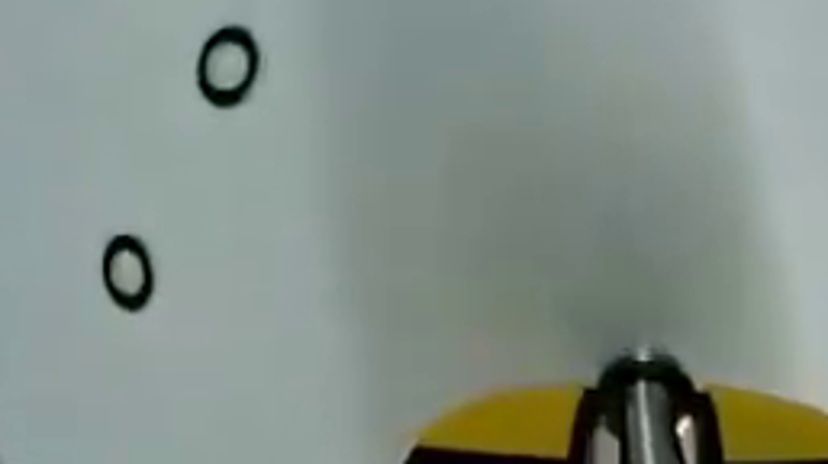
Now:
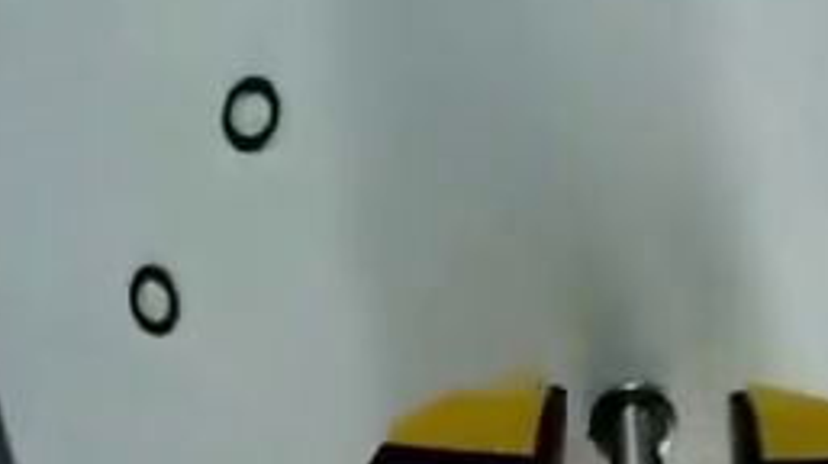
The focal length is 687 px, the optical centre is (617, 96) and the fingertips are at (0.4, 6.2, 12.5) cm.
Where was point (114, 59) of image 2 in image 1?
[91, 16]
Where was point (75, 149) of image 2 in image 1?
[51, 113]
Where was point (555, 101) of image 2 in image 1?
[550, 50]
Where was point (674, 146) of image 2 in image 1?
[676, 103]
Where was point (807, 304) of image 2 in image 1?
[811, 282]
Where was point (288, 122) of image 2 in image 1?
[266, 75]
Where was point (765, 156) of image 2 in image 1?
[771, 116]
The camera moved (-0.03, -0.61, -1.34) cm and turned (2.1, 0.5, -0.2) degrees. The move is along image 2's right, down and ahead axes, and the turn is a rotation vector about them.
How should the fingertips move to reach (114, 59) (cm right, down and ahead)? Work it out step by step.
Match in image 1: (91, 16)
Lens distortion: too large to triangulate
Depth by eye ≈ 15.8 cm
Right of the camera ≈ -14.4 cm
Down from the camera ≈ -1.1 cm
From the fingertips = (right, down, depth) - fingertips = (-14.4, -1.1, 15.8) - (0.4, 6.2, 12.5) = (-14.8, -7.3, 3.3) cm
If I closed now, would that point be between the fingertips? no
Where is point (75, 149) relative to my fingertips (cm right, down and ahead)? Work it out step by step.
Match in image 1: (51, 113)
Lens distortion: too large to triangulate
Depth by eye ≈ 15.3 cm
Right of the camera ≈ -15.7 cm
Down from the camera ≈ 1.5 cm
From the fingertips = (right, down, depth) - fingertips = (-15.7, 1.5, 15.3) - (0.4, 6.2, 12.5) = (-16.1, -4.7, 2.8) cm
If I closed now, would that point be between the fingertips? no
